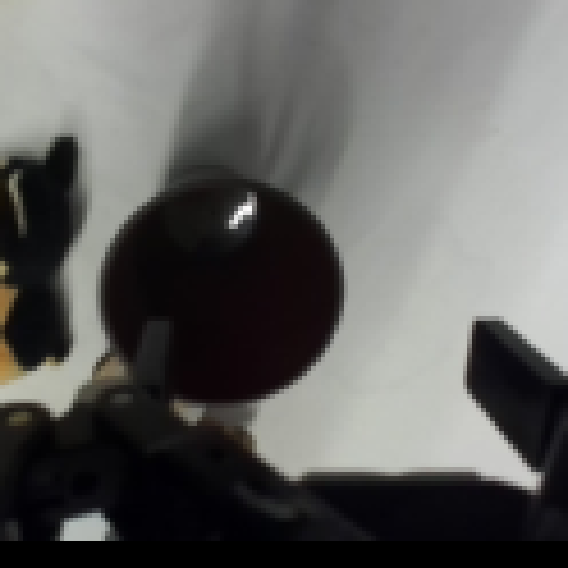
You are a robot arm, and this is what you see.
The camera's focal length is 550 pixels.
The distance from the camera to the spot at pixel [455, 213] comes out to 13.9 in.
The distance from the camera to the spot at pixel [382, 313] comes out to 14.5 in.
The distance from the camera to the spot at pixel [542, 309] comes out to 15.2 in.
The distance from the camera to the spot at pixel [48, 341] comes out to 11.9 in.
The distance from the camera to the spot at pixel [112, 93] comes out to 11.6 in.
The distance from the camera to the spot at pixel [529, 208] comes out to 14.1 in.
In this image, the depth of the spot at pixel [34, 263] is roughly 10.4 in.
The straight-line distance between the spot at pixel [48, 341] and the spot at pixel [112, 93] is 5.7 in.
